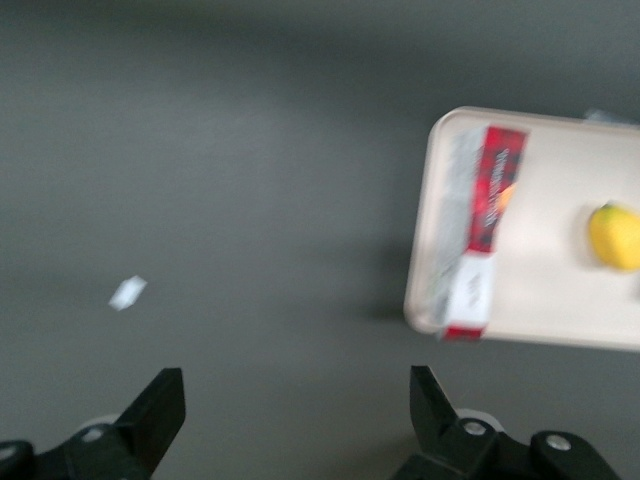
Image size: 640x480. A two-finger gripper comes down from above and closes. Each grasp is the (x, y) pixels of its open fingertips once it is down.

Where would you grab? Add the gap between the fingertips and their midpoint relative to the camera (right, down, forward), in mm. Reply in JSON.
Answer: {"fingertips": [[432, 236], [501, 248]], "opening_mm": 73, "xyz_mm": [147, -3, 394]}

